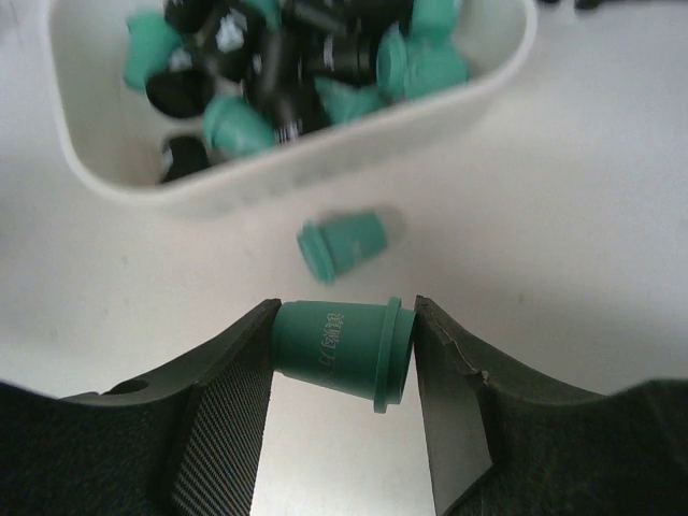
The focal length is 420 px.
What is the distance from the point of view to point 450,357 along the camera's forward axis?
94mm

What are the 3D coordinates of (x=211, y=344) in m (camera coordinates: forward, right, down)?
(0.102, -0.033, 0.020)

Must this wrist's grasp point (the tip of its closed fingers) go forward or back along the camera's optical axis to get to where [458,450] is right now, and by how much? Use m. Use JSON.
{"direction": "back", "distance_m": 0.061}

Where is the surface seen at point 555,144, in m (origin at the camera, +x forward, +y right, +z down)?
(0.258, 0.128, -0.071)

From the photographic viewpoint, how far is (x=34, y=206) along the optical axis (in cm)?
26.6

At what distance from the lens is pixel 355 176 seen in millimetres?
257

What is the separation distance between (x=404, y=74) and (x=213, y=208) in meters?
0.128

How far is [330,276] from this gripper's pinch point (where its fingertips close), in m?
0.071

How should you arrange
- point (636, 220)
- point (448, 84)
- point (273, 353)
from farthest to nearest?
point (636, 220) > point (448, 84) > point (273, 353)

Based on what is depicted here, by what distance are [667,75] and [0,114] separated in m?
0.439

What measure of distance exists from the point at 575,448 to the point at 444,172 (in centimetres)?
22.4

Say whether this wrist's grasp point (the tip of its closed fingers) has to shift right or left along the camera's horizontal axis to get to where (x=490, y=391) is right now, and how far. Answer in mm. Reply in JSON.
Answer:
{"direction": "right", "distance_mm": 30}

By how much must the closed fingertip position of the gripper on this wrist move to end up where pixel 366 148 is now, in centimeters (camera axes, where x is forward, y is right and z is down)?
(7.0, 1.5, -7.6)

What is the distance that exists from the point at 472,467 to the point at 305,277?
176 mm

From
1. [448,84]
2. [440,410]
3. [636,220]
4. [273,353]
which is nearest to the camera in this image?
[440,410]

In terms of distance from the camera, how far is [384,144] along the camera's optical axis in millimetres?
226

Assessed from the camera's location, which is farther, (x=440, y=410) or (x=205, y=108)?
(x=205, y=108)

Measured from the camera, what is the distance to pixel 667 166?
0.251 meters

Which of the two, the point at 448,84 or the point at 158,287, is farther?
the point at 158,287

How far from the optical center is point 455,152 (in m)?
0.260

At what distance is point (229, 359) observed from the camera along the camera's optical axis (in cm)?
9.3

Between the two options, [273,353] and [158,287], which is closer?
[273,353]

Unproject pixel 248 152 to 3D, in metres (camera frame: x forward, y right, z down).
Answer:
(0.240, -0.056, -0.062)

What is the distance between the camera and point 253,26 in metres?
0.234

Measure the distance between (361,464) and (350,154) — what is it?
162mm

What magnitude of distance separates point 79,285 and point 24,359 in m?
0.051

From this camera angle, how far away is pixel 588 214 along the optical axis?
24.6 cm
